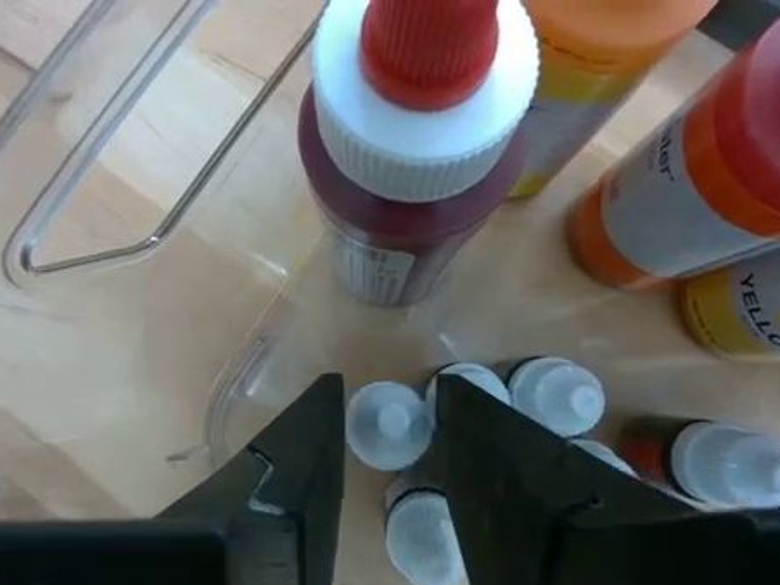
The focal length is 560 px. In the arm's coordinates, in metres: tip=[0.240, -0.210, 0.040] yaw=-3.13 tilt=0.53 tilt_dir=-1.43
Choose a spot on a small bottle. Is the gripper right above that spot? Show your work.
Small bottle: pixel (767, 170)
Where the gripper would land: (400, 406)
Error right in the image: about 0.059 m
Error up in the image: about 0.037 m
Image right, in the arm's axes = (cos(yaw), sin(yaw)) = (cos(-3.13), sin(-3.13)) = (-1.000, -0.012)
Image up, in the arm's axes = (-sin(yaw), cos(yaw)) = (0.012, -1.000)
Move = error right * image right + error up * image up = 0.059 * (-1.000, -0.012) + 0.037 * (0.012, -1.000) = (-0.059, -0.038) m
Target = tip + move = (0.240, -0.210) + (-0.059, -0.038) = (0.181, -0.248) m
Length of the move = sqrt((-0.059)^2 + (-0.038)^2) = 0.070 m
Lined up (within 0.02 m)? 0.070 >= 0.02, so no
